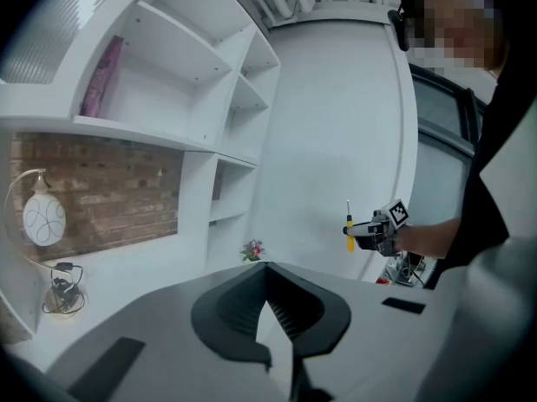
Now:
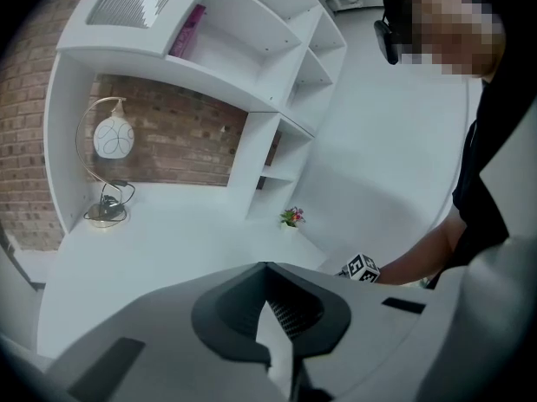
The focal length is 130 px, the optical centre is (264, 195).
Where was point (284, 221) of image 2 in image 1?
[246, 258]
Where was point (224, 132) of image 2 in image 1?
[162, 176]
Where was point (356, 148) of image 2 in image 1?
[299, 167]
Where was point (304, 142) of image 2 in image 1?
[249, 171]
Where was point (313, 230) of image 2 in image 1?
[277, 251]
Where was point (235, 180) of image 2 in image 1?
[185, 225]
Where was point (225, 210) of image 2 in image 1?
[182, 261]
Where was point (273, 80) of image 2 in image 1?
[205, 115]
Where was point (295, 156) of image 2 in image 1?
[242, 187]
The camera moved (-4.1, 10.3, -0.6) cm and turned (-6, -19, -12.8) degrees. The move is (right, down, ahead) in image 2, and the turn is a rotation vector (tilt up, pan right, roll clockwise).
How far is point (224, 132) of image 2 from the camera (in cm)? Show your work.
Same point in image 1: (162, 176)
Lens distortion: too large to triangulate
Depth ~ 66.6 cm
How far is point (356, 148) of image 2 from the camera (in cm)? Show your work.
Same point in image 1: (299, 167)
Lens distortion: too large to triangulate
Depth ~ 64.0 cm
